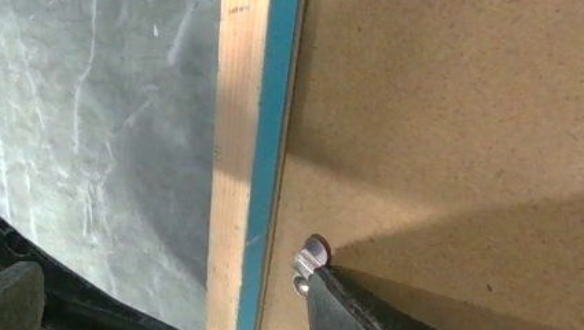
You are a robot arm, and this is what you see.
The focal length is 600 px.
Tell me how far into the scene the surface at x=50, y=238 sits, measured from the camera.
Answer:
roughly 0.345 m
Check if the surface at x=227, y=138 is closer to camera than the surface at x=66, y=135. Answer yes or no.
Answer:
yes
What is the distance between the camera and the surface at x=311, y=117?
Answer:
roughly 0.136 m
